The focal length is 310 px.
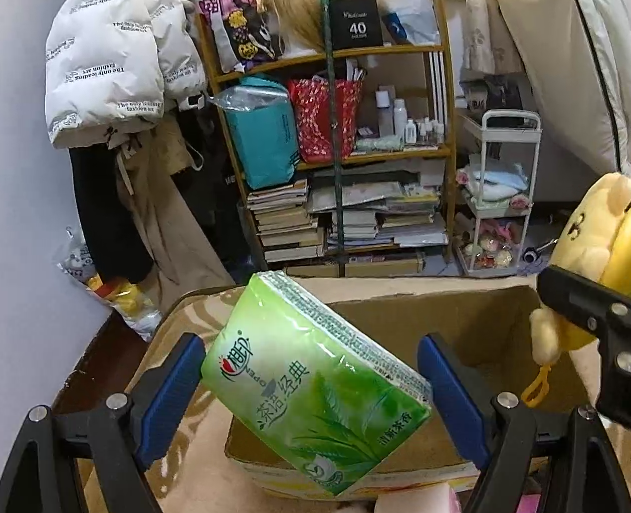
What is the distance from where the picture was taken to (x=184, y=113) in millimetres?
887

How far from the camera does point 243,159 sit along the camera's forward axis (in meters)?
0.87

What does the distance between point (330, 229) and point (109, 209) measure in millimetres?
718

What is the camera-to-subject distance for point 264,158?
2.800 ft

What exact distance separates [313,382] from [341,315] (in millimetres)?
180

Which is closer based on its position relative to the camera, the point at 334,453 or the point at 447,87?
the point at 334,453

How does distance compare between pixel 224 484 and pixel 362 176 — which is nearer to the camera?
pixel 224 484

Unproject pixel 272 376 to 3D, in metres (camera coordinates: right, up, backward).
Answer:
(-0.014, -0.039, -0.094)

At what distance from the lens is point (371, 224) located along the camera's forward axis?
1023mm

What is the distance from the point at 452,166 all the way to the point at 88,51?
1.02 metres

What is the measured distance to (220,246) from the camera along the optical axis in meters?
1.12

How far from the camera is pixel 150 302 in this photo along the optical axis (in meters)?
0.95

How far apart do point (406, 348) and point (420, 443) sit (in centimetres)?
9.6

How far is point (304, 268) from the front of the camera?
3.637ft

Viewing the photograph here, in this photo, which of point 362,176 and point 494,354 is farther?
point 362,176

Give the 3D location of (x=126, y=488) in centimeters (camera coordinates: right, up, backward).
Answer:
(-3.7, -4.6, -3.9)

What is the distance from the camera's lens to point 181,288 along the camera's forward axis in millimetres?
1020

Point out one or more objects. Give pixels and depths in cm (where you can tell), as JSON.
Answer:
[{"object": "beige patterned blanket", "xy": [196, 493], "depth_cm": 22.0}, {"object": "open cardboard box", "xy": [491, 327], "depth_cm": 26.0}, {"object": "green tissue pack", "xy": [316, 392], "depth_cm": 8.9}, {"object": "yellow plush toy", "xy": [617, 247]}]
